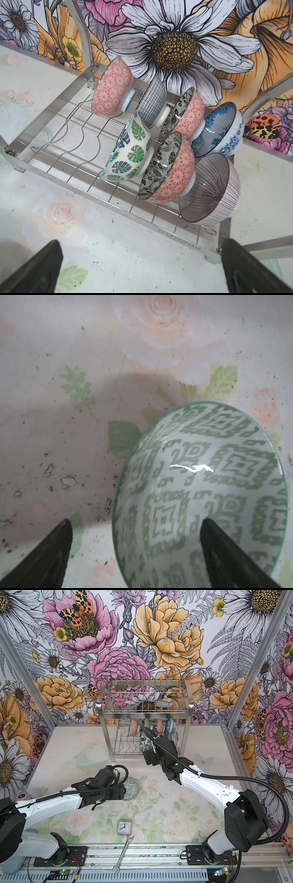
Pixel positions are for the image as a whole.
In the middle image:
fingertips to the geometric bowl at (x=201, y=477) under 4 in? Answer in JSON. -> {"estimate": true}
